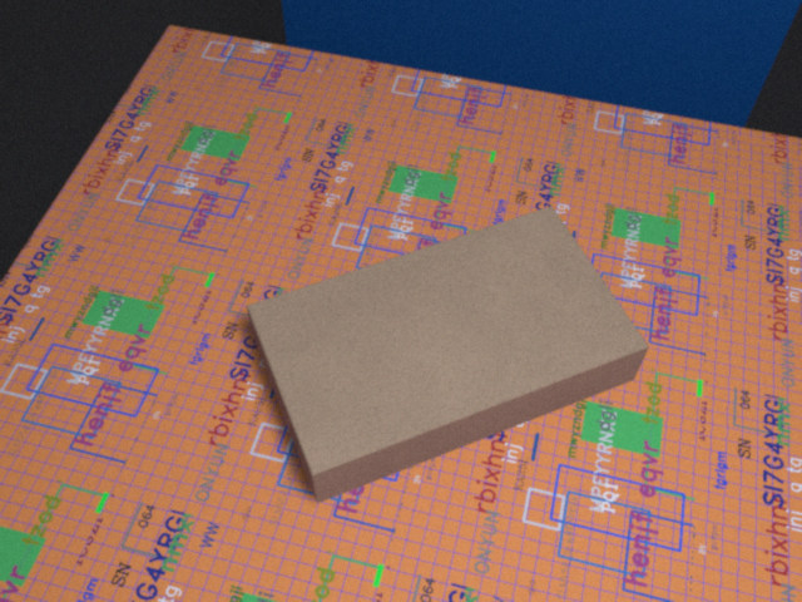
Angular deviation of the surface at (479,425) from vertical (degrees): 0
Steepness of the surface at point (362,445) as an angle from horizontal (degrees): 1
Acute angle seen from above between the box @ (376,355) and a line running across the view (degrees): 23
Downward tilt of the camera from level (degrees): 55
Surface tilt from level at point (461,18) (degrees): 90
